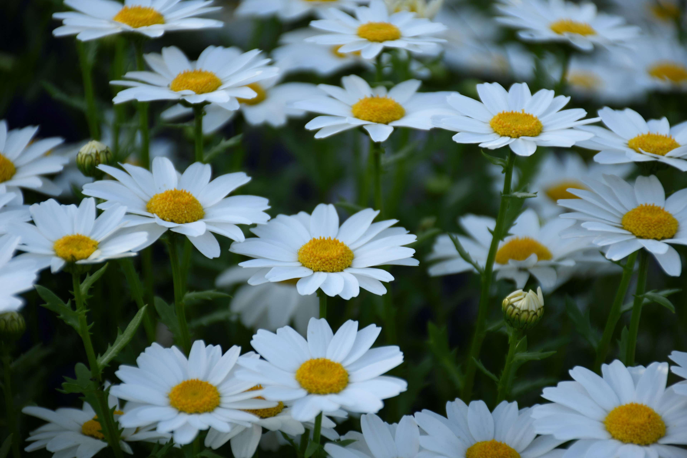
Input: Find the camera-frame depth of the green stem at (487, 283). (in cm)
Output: about 29.3 cm
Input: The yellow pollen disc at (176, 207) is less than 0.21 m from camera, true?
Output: no
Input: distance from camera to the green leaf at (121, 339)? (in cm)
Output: about 26.5 cm
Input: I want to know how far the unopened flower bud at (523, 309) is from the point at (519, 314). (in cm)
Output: about 0.2 cm
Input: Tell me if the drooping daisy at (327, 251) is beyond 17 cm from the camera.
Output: yes
